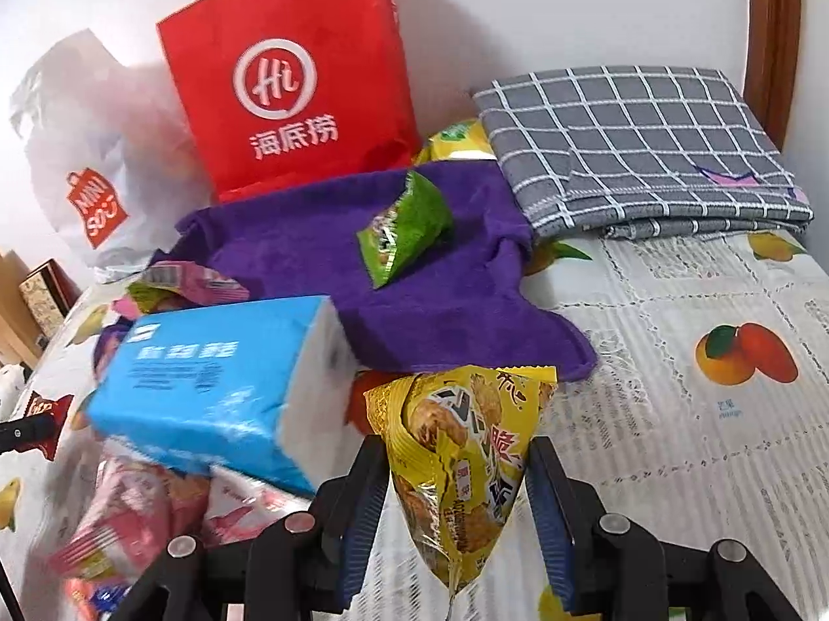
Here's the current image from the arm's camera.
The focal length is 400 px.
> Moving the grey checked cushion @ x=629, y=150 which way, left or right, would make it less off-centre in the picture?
left
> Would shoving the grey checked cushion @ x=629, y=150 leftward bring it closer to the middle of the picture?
yes
